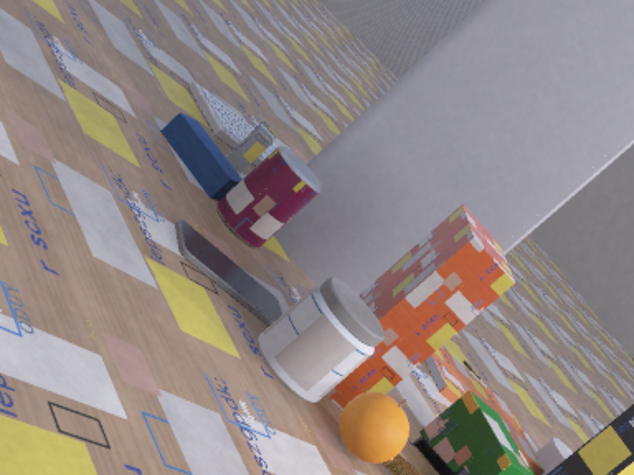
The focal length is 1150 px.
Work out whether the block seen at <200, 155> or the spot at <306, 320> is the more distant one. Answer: block seen at <200, 155>
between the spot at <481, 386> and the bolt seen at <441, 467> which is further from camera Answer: spot at <481, 386>
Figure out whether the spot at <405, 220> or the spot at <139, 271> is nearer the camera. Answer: spot at <139, 271>
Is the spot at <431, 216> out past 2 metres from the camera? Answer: no
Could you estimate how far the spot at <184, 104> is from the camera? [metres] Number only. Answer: 1.64
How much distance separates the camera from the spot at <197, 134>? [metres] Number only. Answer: 1.42
